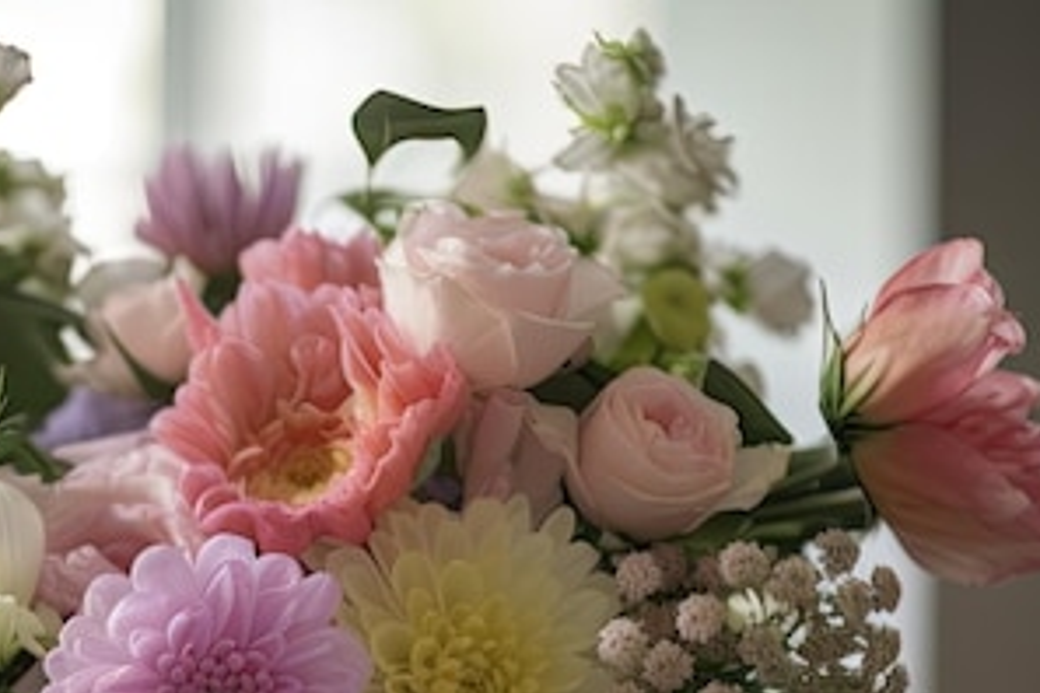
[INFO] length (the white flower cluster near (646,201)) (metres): 0.10
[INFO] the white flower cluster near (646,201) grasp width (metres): 0.05
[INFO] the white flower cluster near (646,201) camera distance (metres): 1.22
